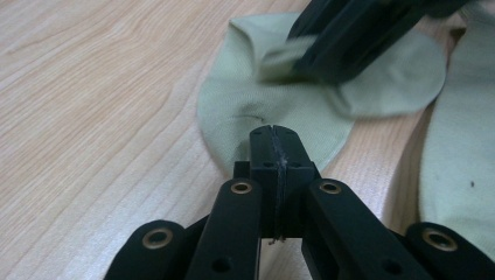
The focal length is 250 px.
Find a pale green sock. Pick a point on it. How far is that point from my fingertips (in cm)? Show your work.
Where the fingertips would meet: pixel (269, 157), depth ≈ 11.4 cm
Pale green sock: pixel (253, 95), depth ≈ 10.9 cm
Forward = object depth - fingertip depth = 10.9 - 11.4 = -0.5 cm
Right of the fingertips ≈ -0.7 cm
Down from the fingertips ≈ -2.7 cm
Straight-line distance = √(forward² + right² + down²) = √((-0.5)² + (-0.7)² + (-2.7)²) = 2.8 cm
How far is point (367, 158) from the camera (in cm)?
11.4
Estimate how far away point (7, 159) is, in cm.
11.6
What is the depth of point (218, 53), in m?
0.142
